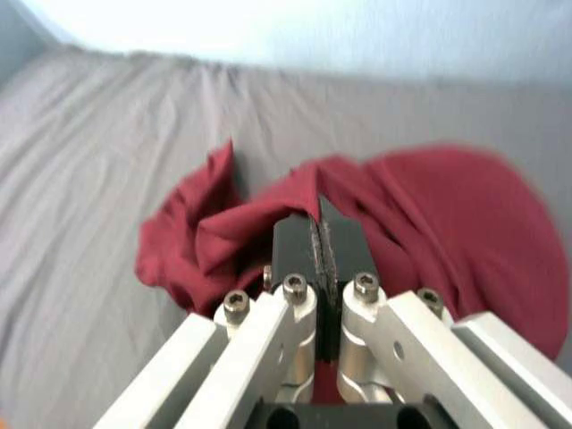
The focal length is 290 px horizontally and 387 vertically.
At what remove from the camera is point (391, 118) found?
37.4 centimetres

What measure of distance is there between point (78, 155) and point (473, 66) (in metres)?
0.658

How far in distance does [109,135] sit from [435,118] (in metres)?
0.541

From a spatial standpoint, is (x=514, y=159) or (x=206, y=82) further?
(x=206, y=82)

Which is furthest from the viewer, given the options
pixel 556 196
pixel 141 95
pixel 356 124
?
pixel 141 95

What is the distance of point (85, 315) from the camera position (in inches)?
14.17

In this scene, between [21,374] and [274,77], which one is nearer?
[21,374]

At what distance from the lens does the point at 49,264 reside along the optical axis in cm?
41.5

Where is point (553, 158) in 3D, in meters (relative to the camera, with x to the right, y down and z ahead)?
(0.260, -0.042, 0.276)

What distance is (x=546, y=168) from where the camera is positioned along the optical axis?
27.3 cm

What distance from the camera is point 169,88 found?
0.552 metres

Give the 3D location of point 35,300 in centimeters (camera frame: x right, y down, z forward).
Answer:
(-33.8, 8.6, 38.9)

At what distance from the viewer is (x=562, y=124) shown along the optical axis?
292mm

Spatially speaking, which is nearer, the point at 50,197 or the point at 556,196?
the point at 556,196

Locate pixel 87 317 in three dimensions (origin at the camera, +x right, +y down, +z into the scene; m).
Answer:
(-0.245, 0.095, 0.357)

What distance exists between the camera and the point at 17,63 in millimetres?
873

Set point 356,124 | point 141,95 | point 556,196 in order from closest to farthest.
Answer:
point 556,196, point 356,124, point 141,95

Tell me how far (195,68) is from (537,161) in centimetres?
53.8

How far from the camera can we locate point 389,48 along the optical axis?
0.429 metres

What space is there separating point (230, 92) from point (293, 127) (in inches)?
5.77

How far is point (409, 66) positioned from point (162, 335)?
0.435 meters

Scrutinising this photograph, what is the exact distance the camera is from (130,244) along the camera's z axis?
1.300 ft

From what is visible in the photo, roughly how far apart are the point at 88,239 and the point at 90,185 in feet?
0.303
